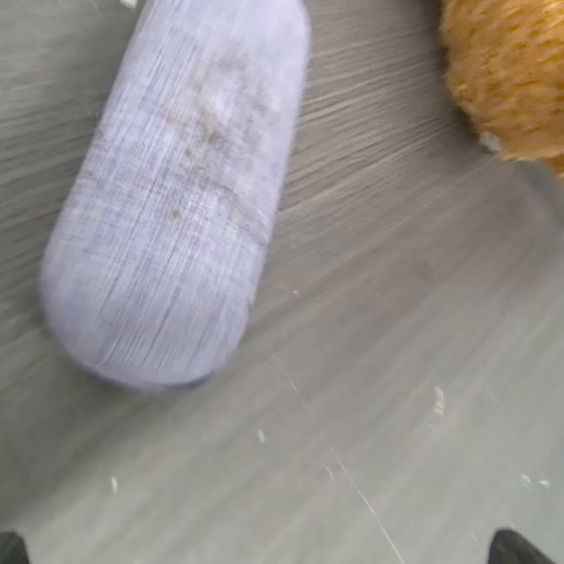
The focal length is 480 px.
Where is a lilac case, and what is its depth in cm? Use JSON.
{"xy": [155, 254], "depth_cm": 12.2}
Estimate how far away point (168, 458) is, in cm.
15.0
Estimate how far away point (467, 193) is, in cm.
28.9
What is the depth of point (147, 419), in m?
0.15
